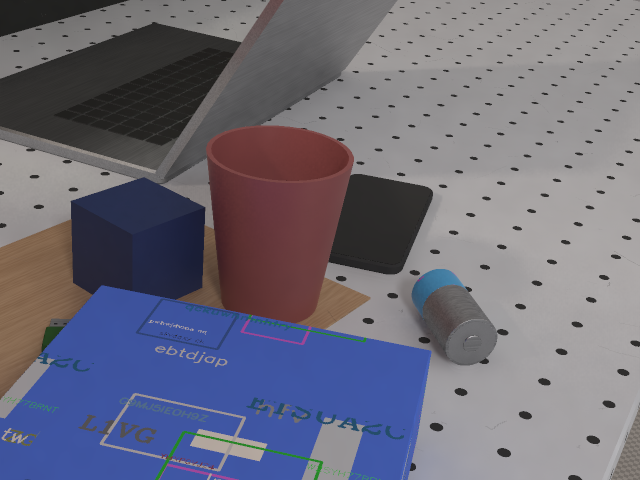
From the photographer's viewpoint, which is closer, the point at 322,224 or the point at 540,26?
the point at 322,224

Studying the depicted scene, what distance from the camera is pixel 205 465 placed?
1.341ft

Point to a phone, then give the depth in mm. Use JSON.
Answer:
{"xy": [379, 223], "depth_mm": 738}

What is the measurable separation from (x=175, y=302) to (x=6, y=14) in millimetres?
687

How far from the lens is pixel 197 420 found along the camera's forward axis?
43.4cm

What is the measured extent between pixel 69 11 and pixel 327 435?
87.9 cm

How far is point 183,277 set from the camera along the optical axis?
2.057 ft

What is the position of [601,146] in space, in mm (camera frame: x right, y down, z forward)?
(270, -90, 949)

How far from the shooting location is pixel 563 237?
764 mm

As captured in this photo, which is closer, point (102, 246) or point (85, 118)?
point (102, 246)

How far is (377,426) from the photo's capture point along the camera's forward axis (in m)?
0.442

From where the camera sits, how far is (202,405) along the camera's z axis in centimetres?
44.4

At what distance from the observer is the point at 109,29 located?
1150mm

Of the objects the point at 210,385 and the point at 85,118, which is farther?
the point at 85,118

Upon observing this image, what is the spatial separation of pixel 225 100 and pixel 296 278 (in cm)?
20.9

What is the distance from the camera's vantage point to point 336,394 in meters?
0.460

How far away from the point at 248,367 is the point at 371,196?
32.9 cm

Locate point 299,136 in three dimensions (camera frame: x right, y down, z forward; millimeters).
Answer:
(-13, -66, 629)

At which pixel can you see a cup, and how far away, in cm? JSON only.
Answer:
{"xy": [275, 216], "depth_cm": 56.5}
